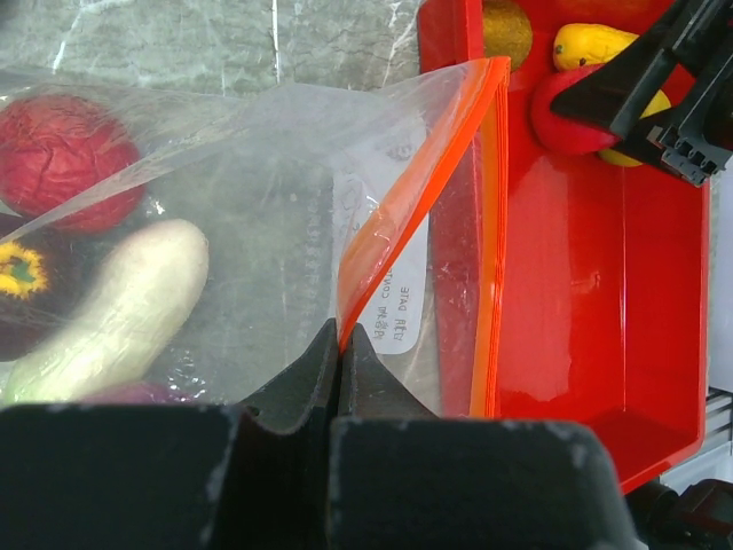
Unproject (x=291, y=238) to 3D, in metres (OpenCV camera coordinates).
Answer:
(-0.051, -0.027, 0.313)

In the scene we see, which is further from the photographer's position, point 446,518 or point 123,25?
point 123,25

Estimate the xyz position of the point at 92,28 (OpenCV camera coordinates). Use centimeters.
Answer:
(-15.3, -14.0, 24.8)

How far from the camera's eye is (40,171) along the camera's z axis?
0.234m

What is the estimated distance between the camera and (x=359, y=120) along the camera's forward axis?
12.25 inches

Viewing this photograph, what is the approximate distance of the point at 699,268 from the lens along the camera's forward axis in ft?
1.386

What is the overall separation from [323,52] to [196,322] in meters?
0.205

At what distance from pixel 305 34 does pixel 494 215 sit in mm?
178

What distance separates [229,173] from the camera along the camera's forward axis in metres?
0.290

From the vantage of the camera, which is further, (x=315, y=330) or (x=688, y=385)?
(x=688, y=385)

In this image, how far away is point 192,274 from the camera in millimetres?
282

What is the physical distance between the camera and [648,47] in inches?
11.15

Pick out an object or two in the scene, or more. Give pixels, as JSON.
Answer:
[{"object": "clear bag", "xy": [252, 195]}, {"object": "orange zipper", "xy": [395, 218]}]

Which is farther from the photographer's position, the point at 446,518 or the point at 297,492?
the point at 297,492

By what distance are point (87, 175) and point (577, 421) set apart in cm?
48.1

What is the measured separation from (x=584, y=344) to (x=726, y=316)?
0.330 m

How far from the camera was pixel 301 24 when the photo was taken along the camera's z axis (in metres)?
0.304

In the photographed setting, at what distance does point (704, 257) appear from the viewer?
16.59 inches
